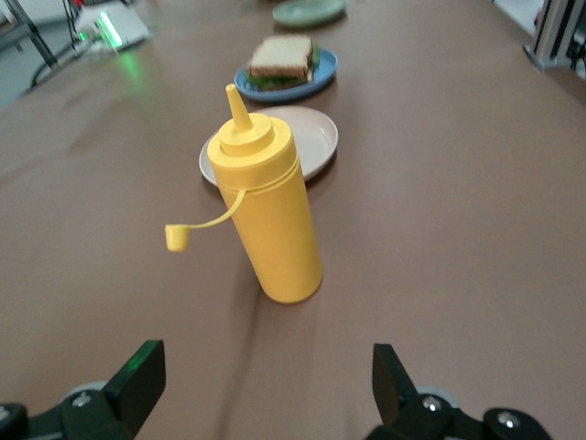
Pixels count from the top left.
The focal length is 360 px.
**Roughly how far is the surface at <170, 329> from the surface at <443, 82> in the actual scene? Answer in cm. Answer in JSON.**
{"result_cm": 54.9}

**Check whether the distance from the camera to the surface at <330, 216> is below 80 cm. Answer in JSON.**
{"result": true}

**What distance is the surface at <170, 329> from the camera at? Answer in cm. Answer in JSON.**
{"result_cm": 34.0}

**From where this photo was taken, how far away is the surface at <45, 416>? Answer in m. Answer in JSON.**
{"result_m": 0.104}

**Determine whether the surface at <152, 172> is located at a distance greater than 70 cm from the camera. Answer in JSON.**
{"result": false}

